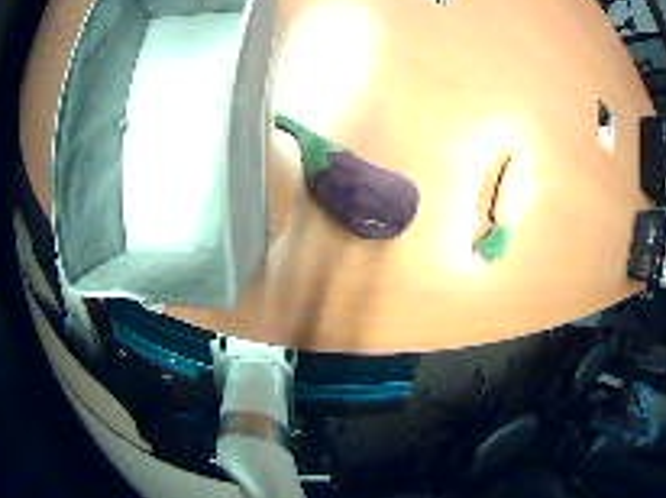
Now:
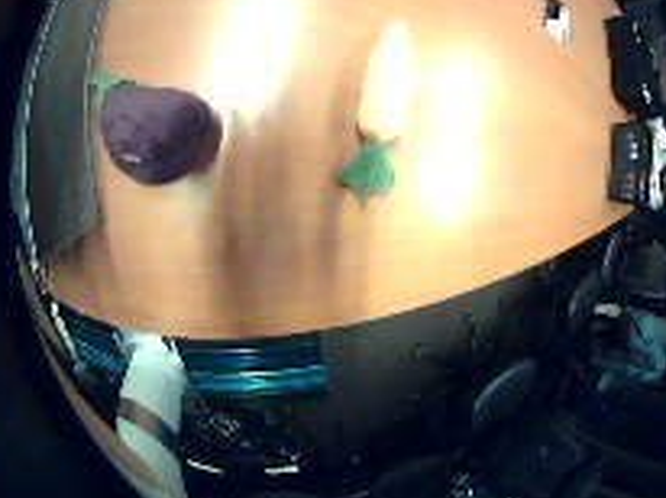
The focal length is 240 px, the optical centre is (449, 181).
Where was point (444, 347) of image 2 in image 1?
[452, 395]
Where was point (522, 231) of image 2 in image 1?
[564, 294]
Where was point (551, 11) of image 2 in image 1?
[602, 120]
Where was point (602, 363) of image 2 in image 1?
[600, 426]
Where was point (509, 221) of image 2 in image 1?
[558, 286]
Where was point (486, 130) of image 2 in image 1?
[555, 220]
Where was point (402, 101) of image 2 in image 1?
[526, 205]
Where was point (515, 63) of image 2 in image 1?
[577, 169]
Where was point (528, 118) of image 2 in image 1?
[580, 210]
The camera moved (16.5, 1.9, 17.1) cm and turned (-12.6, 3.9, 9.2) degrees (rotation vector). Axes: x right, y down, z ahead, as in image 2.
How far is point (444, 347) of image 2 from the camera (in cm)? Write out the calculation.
Same point in image 1: (452, 395)
Lens distortion: too large to triangulate
Depth by eye: about 140.2 cm
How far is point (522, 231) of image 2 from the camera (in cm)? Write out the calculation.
Same point in image 1: (564, 294)
Lens distortion: too large to triangulate
Depth by eye: about 52.5 cm
